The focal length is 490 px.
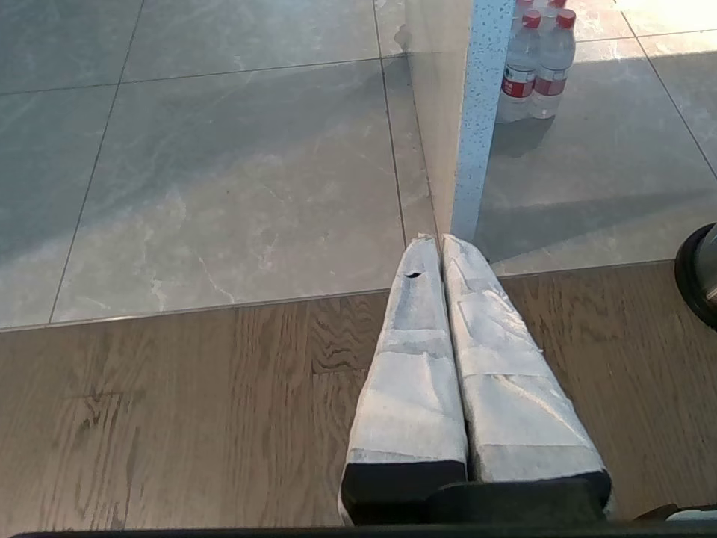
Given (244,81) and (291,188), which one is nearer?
(291,188)

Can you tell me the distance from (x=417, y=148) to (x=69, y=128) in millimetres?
764

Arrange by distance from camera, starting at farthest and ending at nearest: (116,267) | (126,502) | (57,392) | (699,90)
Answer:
1. (699,90)
2. (116,267)
3. (57,392)
4. (126,502)

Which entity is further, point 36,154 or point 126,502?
point 36,154

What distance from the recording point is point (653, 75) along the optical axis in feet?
3.46

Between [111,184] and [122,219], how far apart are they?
0.10 m

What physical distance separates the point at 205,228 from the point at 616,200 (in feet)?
2.55

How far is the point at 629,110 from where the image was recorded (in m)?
1.00

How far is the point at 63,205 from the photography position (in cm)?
99.5

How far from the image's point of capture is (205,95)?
1.14 meters

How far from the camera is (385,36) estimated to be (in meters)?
1.20

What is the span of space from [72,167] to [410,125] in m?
0.71

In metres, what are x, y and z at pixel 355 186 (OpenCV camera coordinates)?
(-0.005, -0.161, 0.959)

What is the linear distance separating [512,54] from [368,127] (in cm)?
32.1

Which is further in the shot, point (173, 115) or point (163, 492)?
point (173, 115)

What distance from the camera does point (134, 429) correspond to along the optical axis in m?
0.75

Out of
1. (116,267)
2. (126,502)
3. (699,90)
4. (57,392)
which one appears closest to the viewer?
(126,502)

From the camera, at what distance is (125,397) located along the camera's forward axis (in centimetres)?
77.8

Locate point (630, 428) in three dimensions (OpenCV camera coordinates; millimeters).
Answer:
(400, 235, 680)

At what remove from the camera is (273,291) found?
0.85m

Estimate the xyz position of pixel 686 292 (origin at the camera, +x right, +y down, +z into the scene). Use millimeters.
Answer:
(546, 39, 765)

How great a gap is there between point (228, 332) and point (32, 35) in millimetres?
1064

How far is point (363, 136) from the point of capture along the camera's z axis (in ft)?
3.37
